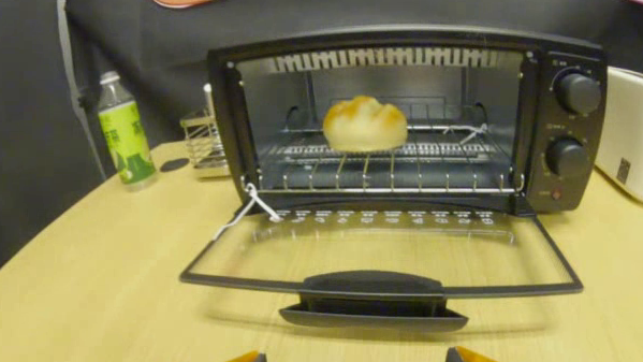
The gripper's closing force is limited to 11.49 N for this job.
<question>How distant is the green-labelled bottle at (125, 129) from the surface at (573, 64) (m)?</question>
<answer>Around 0.535 m.</answer>
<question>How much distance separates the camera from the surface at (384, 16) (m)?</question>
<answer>Around 0.575 m.</answer>
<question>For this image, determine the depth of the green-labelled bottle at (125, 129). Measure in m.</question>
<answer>Around 0.454 m.</answer>
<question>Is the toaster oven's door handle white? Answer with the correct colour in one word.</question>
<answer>Black</answer>
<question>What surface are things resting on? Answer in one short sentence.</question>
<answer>They are on a light wood-coloured table.</answer>
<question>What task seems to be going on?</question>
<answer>A robot or hand-held gripper seems to be putting bread into a toaster oven or taking it out.</answer>
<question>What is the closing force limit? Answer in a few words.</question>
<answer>11.49 N</answer>
